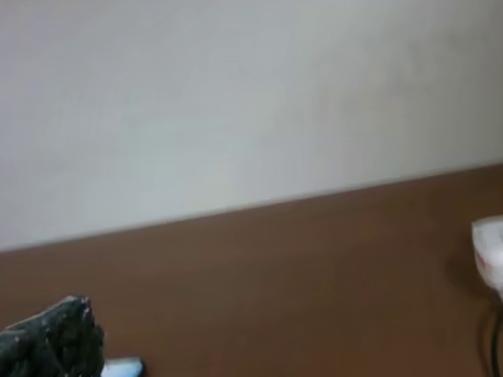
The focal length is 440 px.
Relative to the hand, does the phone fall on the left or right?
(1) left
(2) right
(1)
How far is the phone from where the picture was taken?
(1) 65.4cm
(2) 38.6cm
(2)
